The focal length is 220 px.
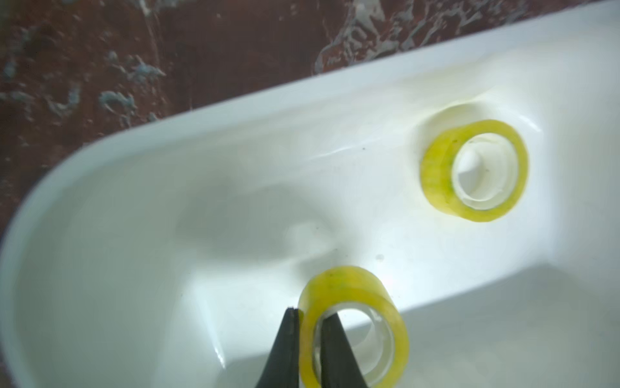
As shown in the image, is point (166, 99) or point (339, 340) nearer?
point (339, 340)

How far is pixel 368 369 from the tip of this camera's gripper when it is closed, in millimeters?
29

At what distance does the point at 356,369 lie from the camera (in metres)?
0.062

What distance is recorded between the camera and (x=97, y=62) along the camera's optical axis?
0.354ft

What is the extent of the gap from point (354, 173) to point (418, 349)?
11.2 centimetres

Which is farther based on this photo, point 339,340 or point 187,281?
point 187,281

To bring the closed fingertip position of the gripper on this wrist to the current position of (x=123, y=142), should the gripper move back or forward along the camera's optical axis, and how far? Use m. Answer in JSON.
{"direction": "back", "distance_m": 0.043}

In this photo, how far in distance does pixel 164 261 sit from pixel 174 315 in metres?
0.026

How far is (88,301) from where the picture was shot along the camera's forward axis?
71 millimetres

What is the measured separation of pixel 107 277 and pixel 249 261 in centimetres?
6.0

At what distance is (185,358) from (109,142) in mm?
106

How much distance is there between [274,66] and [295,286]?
0.115 meters

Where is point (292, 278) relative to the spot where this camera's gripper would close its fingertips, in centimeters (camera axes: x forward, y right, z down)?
(3.1, -1.0, -0.4)

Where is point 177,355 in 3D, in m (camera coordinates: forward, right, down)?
(0.105, -0.064, 0.073)

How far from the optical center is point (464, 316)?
0.138 meters

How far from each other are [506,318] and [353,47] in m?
0.180

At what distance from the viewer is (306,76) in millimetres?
117

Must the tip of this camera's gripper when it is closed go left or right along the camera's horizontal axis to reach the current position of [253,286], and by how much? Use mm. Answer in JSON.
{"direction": "left", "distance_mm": 33}

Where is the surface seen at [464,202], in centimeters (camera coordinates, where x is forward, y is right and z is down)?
(11.0, 7.8, 0.5)

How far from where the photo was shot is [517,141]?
0.356 ft

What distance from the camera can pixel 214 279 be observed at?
12.2 cm

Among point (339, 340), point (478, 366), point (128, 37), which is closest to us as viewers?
point (339, 340)

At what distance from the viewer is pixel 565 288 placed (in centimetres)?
13.4

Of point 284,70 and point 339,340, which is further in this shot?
point 284,70

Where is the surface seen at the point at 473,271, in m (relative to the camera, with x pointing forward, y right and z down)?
(0.136, 0.102, 0.046)

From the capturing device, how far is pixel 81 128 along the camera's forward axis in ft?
0.365

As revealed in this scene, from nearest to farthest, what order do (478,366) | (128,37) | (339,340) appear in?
(339,340) → (128,37) → (478,366)
